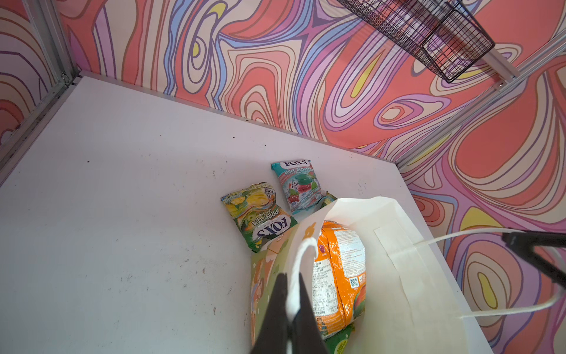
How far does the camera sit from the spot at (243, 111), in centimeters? 64.5
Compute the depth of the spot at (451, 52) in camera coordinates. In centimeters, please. 58.6
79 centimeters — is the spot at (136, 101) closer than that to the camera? yep
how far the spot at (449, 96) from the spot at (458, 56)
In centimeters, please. 15.4
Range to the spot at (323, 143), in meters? 0.775
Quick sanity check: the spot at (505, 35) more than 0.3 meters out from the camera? yep
